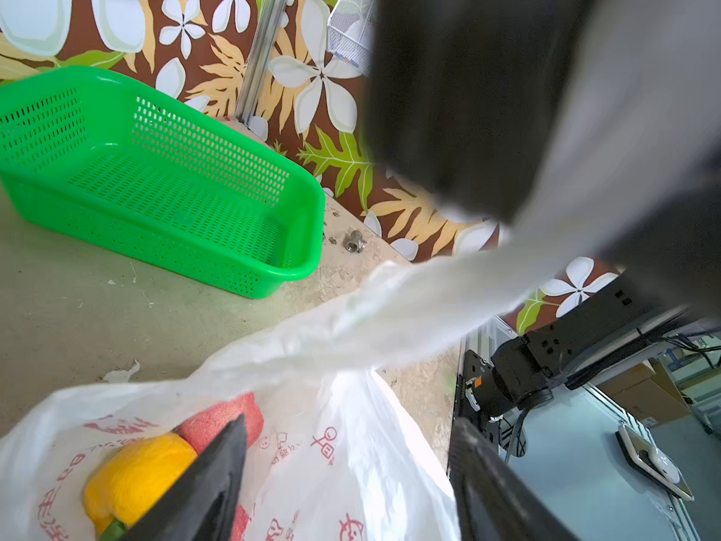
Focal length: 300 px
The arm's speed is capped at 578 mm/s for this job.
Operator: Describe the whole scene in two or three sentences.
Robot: A green plastic basket with perforated sides sits on a beige surface, in front of a brown backdrop patterned with white flowers and leaves. In the foreground, a white plastic bag with red printing holds yellow and red items that look like produce. Part of a black robot arm is visible on the right, along with a cardboard box and some cables.
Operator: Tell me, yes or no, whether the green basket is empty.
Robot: Yes, it's empty.
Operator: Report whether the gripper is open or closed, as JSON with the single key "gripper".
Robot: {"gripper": "open"}
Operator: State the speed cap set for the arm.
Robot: The arm's speed is capped at 578 mm/s.
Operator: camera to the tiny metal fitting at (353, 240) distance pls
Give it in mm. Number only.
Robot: 633
